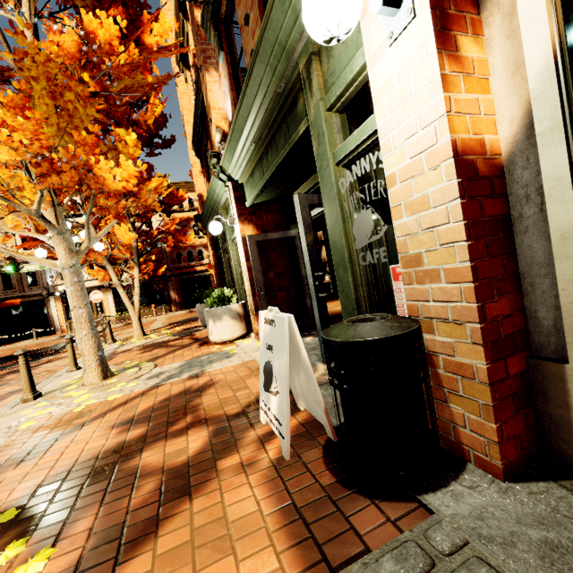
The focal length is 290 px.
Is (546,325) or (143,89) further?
(143,89)

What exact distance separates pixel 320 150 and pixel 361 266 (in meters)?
1.22

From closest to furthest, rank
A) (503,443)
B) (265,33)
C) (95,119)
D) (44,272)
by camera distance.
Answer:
(503,443), (265,33), (95,119), (44,272)

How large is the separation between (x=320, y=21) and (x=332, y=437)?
2.57 m

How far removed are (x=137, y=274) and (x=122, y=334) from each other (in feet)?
18.4

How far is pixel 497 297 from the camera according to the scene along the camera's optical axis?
156cm

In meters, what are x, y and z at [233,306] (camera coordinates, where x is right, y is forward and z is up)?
(-1.24, 6.64, -0.47)

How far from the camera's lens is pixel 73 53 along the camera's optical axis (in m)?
4.62

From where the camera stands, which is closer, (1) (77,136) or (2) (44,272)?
(1) (77,136)

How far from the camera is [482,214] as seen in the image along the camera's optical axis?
154 centimetres

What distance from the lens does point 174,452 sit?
2.47 meters

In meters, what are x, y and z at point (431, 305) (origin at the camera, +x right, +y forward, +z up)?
(0.90, 1.77, -0.12)

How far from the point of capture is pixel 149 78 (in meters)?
5.44

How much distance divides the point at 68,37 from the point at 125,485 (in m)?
6.34

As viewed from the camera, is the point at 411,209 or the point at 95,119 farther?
the point at 95,119

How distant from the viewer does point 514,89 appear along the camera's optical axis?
59.0 inches

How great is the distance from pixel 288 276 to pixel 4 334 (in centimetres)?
2762

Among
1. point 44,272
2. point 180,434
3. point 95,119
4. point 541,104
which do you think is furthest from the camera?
point 44,272

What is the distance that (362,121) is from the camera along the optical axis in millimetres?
3713

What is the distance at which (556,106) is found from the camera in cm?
131

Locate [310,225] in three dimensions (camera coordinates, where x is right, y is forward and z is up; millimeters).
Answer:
(296, 3578, 766)

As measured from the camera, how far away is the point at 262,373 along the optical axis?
2.62 m

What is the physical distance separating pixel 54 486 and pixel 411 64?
3.89 m
